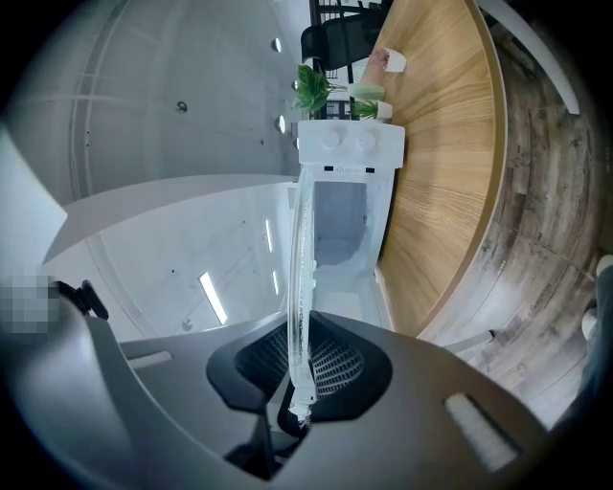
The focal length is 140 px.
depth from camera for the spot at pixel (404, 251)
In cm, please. That's 31.1cm.
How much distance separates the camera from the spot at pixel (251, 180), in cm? Depth: 219.6cm.
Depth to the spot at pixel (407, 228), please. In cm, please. Around 30.1cm.
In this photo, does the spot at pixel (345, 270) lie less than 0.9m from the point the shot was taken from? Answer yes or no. Yes.
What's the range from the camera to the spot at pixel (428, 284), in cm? It's about 21.5cm away.
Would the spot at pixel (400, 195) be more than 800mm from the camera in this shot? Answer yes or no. No.
